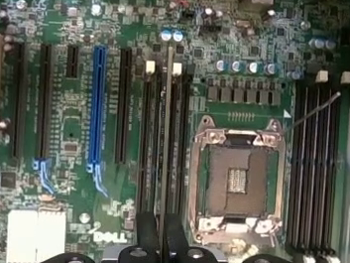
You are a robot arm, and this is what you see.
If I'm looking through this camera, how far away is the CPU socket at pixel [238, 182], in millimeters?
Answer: about 326 millimeters
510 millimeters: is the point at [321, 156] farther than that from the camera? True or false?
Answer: false
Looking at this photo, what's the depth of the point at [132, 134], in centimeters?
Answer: about 31.0 centimeters
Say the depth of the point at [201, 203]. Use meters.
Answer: about 0.322 meters
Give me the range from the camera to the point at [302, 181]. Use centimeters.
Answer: about 33.5 centimeters
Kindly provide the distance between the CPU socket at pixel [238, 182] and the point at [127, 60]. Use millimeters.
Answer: about 132 millimeters
